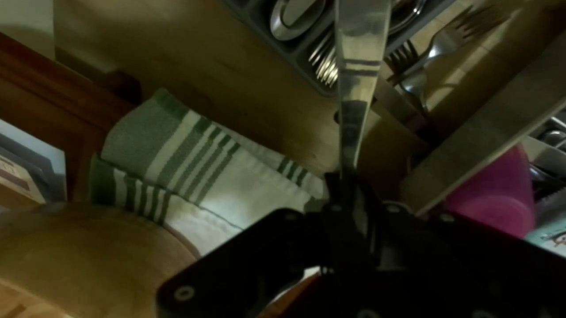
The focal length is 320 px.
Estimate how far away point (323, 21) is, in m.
0.30
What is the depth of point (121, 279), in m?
0.23
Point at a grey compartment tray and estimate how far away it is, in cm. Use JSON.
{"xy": [297, 53], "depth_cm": 32.0}
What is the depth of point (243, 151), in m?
0.30
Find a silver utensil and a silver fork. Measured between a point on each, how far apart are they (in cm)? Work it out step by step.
Silver utensil: at (295, 13), depth ≈ 30.8 cm
Silver fork: at (474, 22), depth ≈ 29.8 cm
Gap across the image ≈ 16.4 cm
Depth gap = 30.8 - 29.8 = 1.0 cm
Straight-line distance = √(gap across the image² + depth gap²) = √(16.4² + 1.0²) = 16.4 cm
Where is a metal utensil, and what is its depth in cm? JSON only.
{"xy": [362, 14], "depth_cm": 14.3}
